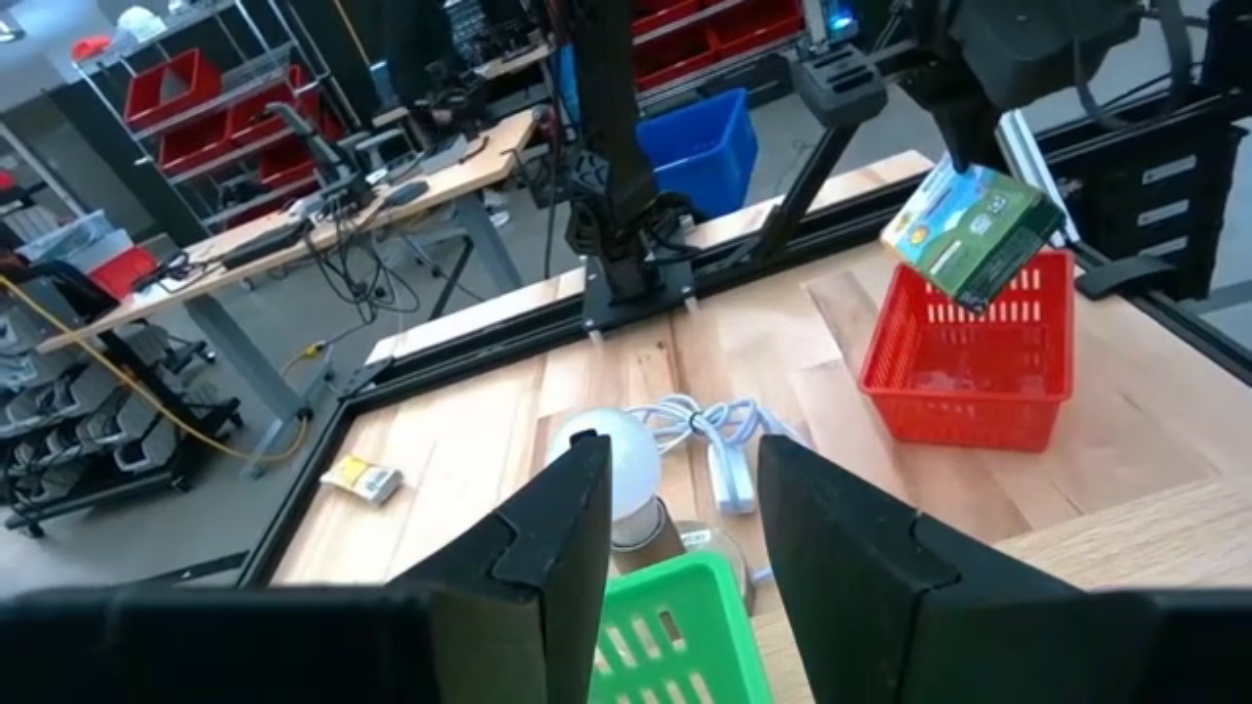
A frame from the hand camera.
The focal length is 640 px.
more remote of the box at 975,221 and the red tray at 192,75: red tray
the red tray at 192,75_width (m): 0.32
the red tray at 192,75 actual length (m): 0.66
